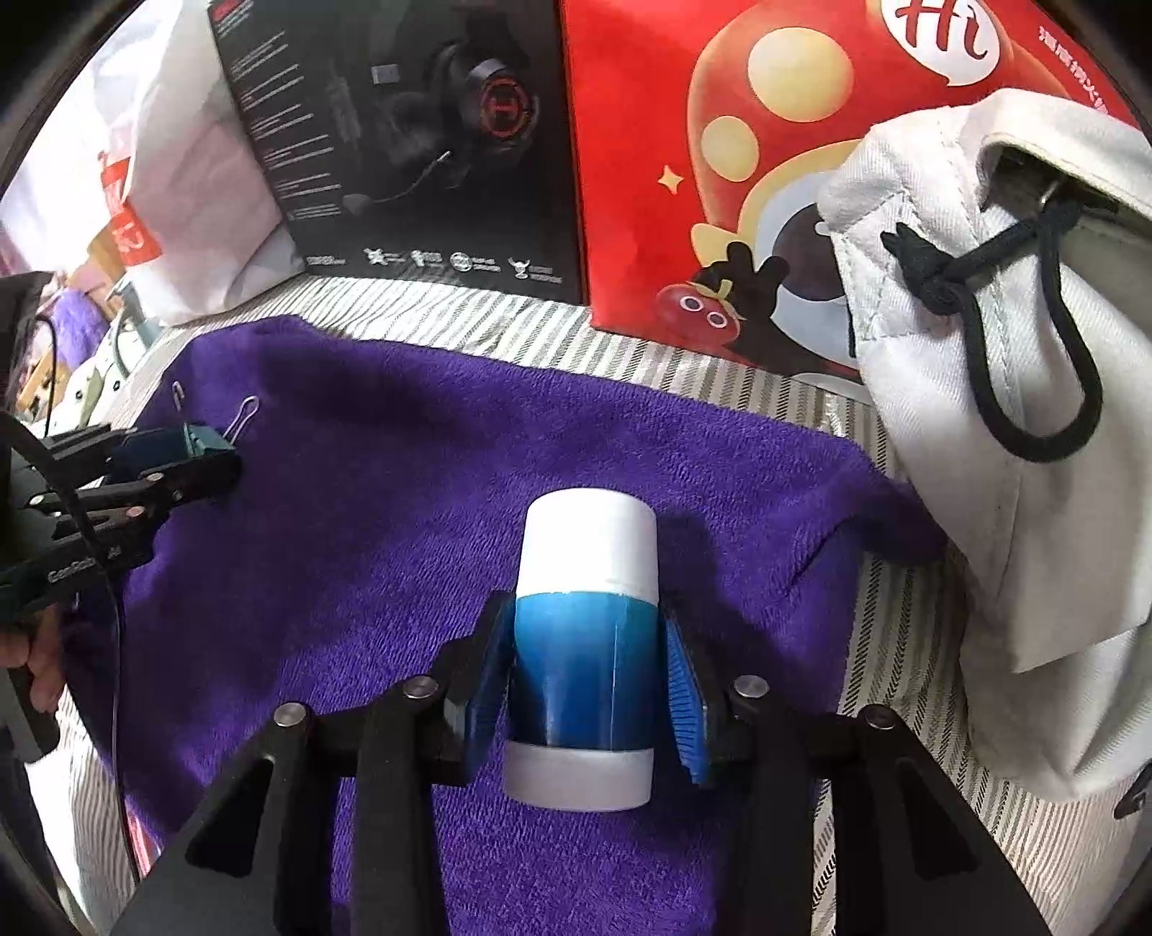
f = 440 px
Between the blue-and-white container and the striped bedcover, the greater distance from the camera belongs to the striped bedcover.
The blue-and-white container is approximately 3.3 cm in width.
